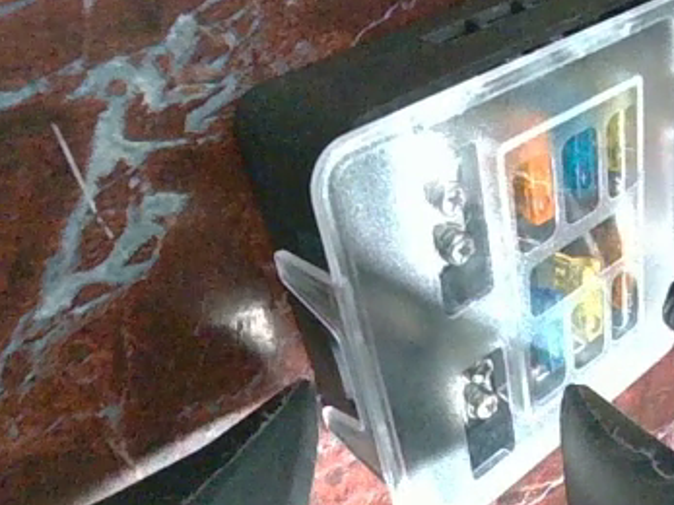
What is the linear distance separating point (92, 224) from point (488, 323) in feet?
0.227

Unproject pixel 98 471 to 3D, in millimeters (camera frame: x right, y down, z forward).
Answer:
(-42, 39, 139)

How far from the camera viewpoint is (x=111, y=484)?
0.141 m

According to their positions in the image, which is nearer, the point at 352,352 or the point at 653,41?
the point at 352,352

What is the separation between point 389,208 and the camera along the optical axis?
0.116 metres

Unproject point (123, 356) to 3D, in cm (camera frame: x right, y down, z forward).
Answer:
(-3.6, 1.8, 13.6)

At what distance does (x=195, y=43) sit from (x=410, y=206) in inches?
1.72

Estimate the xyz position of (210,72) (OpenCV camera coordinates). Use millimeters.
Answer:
(-20, -29, 130)

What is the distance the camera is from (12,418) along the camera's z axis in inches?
5.03

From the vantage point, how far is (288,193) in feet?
0.414

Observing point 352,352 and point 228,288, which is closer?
point 352,352

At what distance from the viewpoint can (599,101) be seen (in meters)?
0.139

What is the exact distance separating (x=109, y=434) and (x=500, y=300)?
0.074 meters

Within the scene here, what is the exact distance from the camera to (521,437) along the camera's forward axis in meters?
0.153

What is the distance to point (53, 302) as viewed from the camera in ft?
0.414

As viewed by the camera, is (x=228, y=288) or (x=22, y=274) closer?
(x=22, y=274)

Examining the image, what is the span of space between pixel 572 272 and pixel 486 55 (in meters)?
0.049

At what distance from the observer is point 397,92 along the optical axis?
117mm

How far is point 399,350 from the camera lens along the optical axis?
125 mm

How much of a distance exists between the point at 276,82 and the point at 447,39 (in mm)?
32

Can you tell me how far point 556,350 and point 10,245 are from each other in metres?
0.101
